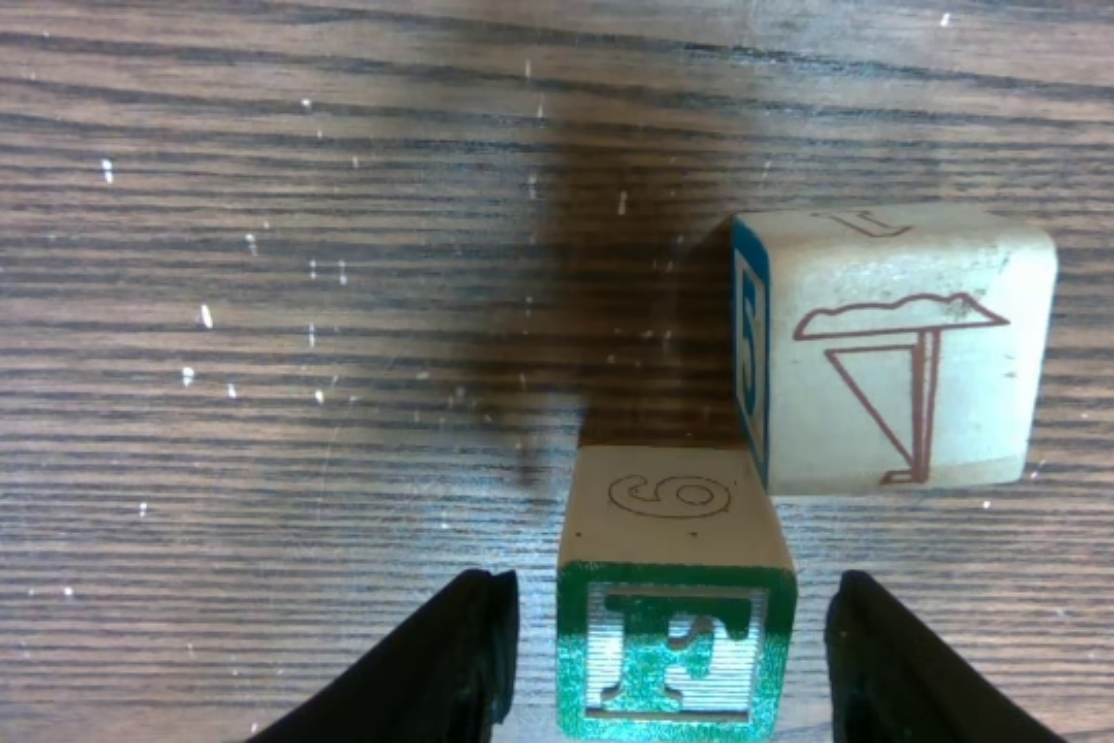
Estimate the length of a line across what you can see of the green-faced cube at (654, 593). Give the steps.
True span ≈ 2.9 cm
Opposite edges: (557, 591), (794, 597)
Apparent span = √((794 − 557)² + (597 − 591)²) = 237 px
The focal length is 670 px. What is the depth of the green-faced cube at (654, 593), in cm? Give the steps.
Depth = focal length × true span / apparent span = 670 × 2.9 / 237 = 8.2 cm
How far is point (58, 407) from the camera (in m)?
0.105
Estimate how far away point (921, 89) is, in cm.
9.1
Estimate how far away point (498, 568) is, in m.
0.118
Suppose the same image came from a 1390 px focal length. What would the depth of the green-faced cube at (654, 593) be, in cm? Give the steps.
Depth = focal length × true span / apparent span = 1390 × 2.9 / 237 = 17.0 cm
